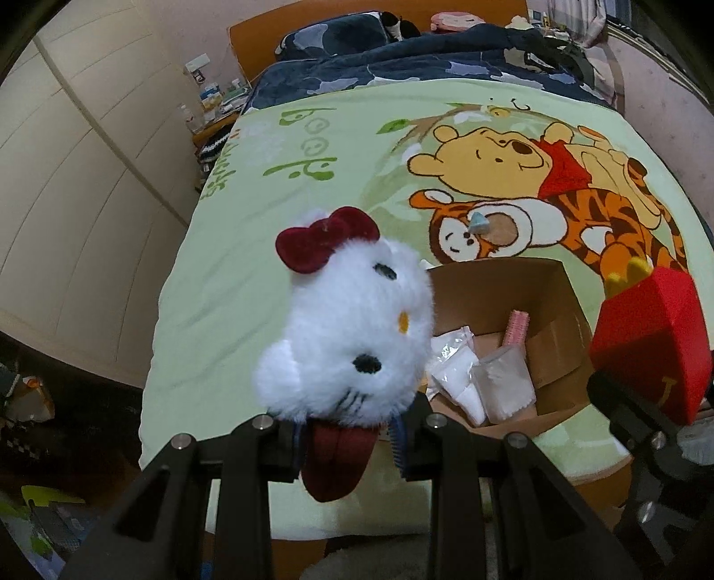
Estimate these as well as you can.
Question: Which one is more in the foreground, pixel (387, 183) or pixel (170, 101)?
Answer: Pixel (387, 183).

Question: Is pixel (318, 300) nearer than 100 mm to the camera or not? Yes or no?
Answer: Yes.

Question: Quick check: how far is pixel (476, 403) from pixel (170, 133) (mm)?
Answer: Approximately 1717 mm.

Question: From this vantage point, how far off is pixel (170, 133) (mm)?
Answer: Approximately 1060 mm.

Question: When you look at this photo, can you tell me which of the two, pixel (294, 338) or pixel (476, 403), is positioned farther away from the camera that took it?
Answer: Pixel (476, 403).

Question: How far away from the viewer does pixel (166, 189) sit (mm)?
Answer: Approximately 1091 mm.

